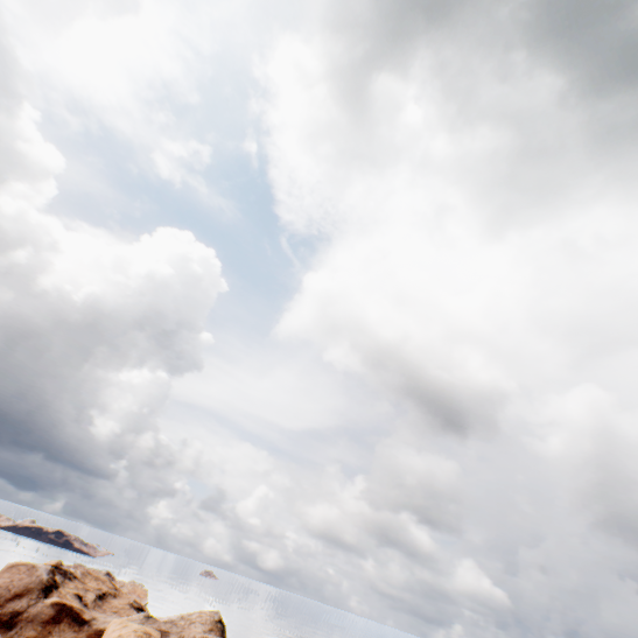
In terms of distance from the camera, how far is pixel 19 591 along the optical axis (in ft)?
120

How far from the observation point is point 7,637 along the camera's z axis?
111 feet

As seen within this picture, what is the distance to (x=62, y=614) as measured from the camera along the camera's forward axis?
35.6 metres

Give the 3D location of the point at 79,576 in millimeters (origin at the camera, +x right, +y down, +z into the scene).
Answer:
(-31555, 33456, 51960)

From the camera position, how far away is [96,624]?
36092 mm

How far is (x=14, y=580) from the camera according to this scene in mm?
37366

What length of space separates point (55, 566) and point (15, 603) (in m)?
8.49

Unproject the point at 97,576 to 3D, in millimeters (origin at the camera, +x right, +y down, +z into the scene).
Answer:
(-31153, 35640, 55324)

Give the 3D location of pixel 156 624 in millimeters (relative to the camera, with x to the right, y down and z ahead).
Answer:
(-15570, 28954, 38049)

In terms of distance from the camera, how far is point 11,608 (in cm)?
3549

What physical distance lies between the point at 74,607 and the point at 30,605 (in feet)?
12.1

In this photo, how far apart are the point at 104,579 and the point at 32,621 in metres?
24.2

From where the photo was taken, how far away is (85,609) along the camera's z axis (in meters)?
38.7

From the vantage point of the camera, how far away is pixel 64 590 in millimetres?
39424

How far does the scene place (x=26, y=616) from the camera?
35.2m

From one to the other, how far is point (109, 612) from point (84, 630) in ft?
27.1
